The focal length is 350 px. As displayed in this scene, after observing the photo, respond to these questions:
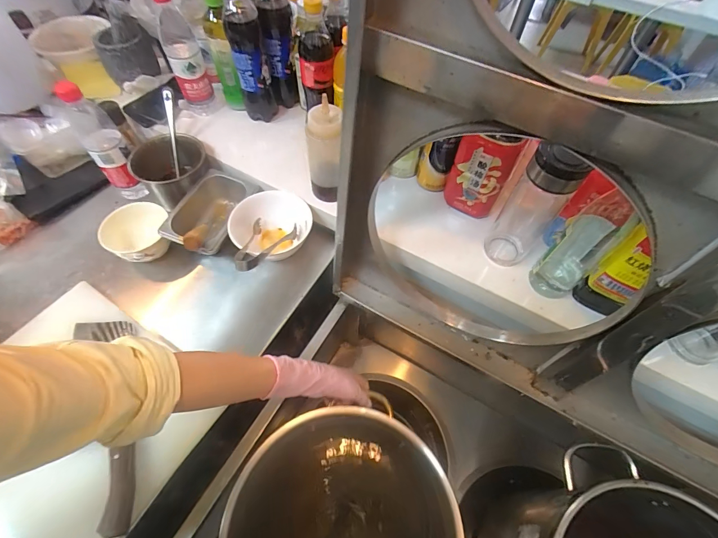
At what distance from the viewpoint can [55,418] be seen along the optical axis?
258 millimetres

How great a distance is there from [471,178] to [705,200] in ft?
1.03

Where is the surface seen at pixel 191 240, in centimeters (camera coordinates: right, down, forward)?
(-26.8, -4.6, 55.8)

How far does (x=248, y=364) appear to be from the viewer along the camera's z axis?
45.2 cm

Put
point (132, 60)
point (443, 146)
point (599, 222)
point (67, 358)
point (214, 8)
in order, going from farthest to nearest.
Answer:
point (132, 60) > point (214, 8) > point (443, 146) > point (599, 222) > point (67, 358)

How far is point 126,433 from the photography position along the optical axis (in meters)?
0.35

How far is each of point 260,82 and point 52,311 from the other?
550 millimetres

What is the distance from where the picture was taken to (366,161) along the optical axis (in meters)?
0.44

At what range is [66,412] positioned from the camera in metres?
0.27

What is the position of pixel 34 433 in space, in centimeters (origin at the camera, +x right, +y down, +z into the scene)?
(-22.7, 11.5, 24.4)

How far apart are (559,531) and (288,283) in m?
0.71

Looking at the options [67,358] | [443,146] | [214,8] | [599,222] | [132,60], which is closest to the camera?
[67,358]

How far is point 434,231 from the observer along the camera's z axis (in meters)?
0.63

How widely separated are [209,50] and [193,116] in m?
0.14

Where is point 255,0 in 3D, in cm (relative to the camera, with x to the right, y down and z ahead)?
(-19.7, -51.0, 66.7)

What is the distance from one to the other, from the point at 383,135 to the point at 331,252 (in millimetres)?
302

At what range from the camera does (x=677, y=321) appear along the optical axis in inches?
14.27

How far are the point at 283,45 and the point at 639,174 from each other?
0.65m

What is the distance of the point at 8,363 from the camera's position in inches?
9.71

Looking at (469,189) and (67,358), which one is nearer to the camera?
(67,358)

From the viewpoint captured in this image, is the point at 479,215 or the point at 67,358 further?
the point at 479,215

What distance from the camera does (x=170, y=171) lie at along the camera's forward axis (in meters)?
0.73

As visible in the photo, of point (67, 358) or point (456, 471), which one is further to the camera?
point (456, 471)
